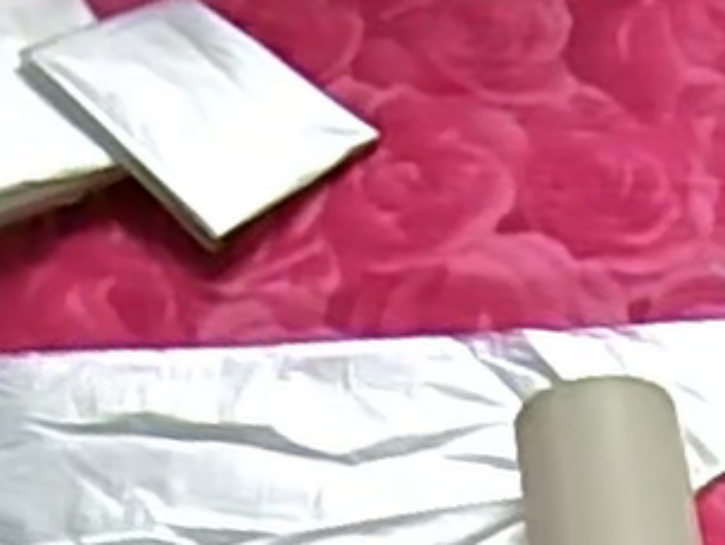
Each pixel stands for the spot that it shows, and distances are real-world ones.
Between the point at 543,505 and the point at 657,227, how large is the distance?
4.16 inches

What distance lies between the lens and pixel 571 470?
1.321 feet

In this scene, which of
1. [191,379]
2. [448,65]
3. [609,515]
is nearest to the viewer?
[609,515]

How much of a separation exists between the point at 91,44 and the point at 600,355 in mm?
170

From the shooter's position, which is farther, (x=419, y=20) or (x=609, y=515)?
(x=419, y=20)

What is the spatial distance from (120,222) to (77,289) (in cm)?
2.3

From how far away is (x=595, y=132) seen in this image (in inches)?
19.51

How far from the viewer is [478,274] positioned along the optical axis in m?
0.466

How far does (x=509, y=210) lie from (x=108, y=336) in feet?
0.375

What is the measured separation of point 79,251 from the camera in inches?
18.68

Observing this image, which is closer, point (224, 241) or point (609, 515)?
point (609, 515)

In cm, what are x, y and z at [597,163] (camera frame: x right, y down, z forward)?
(6.6, -3.1, 48.9)

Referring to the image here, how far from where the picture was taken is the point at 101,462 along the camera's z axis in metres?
0.440

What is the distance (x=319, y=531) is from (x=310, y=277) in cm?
7.3

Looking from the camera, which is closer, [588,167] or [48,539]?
[48,539]

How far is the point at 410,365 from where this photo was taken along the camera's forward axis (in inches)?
17.87

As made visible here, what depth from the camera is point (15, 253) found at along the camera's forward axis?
0.476 meters

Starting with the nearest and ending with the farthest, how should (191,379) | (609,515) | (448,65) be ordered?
1. (609,515)
2. (191,379)
3. (448,65)

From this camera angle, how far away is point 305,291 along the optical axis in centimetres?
46.6

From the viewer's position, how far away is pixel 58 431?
44.5 centimetres

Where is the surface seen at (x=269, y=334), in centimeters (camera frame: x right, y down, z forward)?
(-2.4, 1.6, 46.1)

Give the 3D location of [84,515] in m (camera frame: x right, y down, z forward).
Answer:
(-0.069, 0.060, 0.433)

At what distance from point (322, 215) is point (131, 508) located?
0.098m
